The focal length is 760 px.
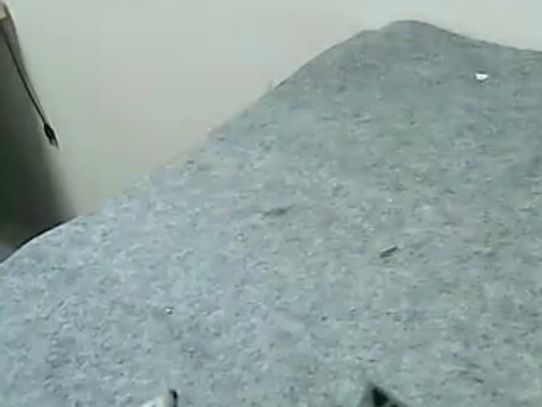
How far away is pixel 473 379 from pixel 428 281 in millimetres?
51

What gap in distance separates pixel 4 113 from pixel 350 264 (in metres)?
0.960

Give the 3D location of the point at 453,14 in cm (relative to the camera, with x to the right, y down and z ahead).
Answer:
(11.4, -11.7, 49.5)

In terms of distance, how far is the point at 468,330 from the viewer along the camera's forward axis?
0.896 ft

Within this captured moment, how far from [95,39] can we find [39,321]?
579 millimetres

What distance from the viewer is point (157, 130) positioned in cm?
86.5

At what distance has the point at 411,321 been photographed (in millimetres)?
282

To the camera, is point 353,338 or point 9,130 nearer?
point 353,338

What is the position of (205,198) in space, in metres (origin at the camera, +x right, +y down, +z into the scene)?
(-0.032, -0.002, 0.376)

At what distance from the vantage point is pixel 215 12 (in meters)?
0.680

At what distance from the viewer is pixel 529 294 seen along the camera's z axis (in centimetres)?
28.0

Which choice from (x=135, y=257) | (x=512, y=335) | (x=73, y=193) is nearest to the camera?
(x=512, y=335)

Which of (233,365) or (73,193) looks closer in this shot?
(233,365)

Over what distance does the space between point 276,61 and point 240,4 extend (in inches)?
2.13

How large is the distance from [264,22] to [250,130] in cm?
24.9

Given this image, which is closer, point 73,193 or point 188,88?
point 188,88

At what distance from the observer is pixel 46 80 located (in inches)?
39.42

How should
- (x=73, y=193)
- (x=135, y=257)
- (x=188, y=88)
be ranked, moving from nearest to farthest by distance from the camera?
1. (x=135, y=257)
2. (x=188, y=88)
3. (x=73, y=193)

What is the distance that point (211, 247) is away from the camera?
34.7 cm

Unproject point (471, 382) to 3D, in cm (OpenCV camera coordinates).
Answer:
(6.8, 6.1, 25.4)

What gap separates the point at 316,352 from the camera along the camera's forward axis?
28.2cm

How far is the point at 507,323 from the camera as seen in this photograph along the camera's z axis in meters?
0.271

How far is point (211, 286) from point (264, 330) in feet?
0.128
